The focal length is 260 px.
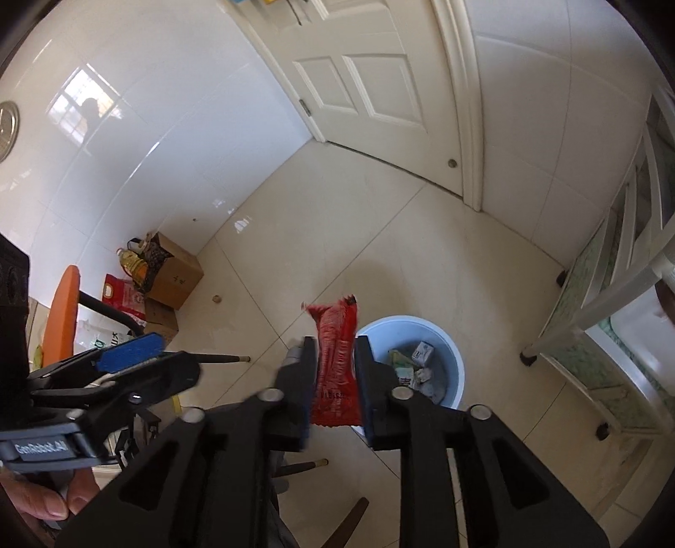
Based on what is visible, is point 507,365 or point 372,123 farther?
point 372,123

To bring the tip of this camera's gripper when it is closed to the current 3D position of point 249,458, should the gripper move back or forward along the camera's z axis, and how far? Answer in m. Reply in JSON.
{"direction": "back", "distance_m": 0.076}

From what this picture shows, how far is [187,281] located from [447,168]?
1.28m

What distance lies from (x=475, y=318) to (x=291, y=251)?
749 millimetres

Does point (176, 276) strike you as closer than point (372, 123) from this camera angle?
No

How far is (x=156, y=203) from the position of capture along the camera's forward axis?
3.481ft

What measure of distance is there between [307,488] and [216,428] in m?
0.85

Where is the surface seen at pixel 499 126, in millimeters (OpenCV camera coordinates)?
(415, -373, 457)

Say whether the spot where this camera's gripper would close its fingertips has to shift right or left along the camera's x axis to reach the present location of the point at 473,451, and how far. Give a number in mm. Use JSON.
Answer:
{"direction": "right", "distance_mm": 40}

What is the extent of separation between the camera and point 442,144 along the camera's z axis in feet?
2.33

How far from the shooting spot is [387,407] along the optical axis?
78 millimetres

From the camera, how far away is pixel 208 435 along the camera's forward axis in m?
0.06

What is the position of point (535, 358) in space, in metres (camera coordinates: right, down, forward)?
(0.586, 0.230, 0.545)

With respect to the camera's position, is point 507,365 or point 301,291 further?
point 301,291

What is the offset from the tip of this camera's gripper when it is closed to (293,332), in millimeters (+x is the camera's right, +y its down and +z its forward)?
(-133, 158, 784)

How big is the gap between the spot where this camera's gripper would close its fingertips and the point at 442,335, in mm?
400

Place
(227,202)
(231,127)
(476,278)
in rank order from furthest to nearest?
(227,202) → (231,127) → (476,278)

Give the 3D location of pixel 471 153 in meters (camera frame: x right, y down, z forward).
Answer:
(0.410, -0.364, 0.616)

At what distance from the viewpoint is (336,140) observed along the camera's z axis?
124.1 centimetres

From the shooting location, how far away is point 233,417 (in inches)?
2.82

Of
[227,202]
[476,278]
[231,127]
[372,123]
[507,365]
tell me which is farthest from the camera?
[227,202]

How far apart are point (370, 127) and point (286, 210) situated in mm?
551

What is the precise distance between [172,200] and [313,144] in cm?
84.5

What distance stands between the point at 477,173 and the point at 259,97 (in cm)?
108.9

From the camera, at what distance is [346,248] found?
97.7 centimetres

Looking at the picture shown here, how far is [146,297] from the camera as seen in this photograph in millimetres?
1117

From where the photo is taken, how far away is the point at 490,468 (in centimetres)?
4.4
